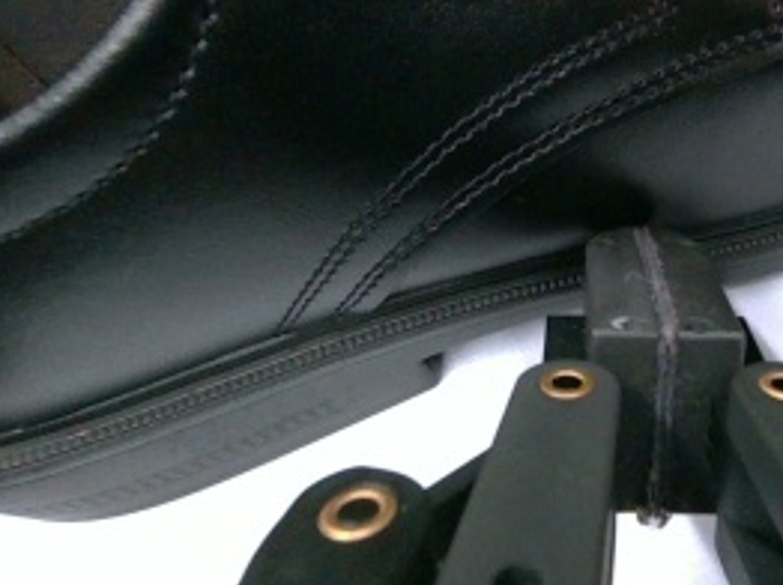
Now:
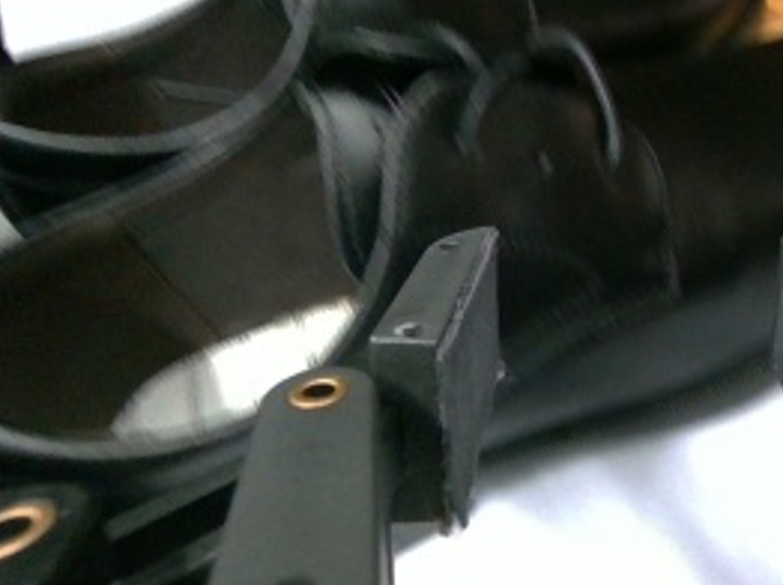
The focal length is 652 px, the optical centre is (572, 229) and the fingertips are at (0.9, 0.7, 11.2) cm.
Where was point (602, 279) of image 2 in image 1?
[676, 6]
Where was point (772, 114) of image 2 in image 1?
out of view
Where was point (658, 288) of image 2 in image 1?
[765, 39]
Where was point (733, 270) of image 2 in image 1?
out of view
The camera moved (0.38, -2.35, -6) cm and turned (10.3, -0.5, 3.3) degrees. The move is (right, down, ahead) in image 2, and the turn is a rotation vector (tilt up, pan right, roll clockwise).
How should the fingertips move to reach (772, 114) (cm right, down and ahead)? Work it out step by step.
Same point in image 1: out of view, so can't triangulate
Estimated depth ≈ 19.5 cm
Right of the camera = (x - centre x) × depth / focal length = (772 - 572) × 19.5 / 652 = 6.0 cm
Down from the camera = (y - centre y) × depth / focal length = (114 - 229) × 19.5 / 652 = -3.4 cm
Offset = (right, down, depth) - fingertips = (6.0, -3.4, 19.5) - (0.9, 0.7, 11.2) = (5.1, -4.1, 8.3) cm
Would closing now pinch that exact spot? no
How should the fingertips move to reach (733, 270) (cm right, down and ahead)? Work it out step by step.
Same point in image 1: out of view, so can't triangulate
Estimated depth ≈ 16.7 cm
Right of the camera = (x - centre x) × depth / focal length = (733 - 572) × 16.7 / 652 = 4.1 cm
Down from the camera = (y - centre y) × depth / focal length = (270 - 229) × 16.7 / 652 = 1.1 cm
Offset = (right, down, depth) - fingertips = (4.1, 1.1, 16.7) - (0.9, 0.7, 11.2) = (3.2, 0.4, 5.5) cm
Would closing now pinch that exact spot? no
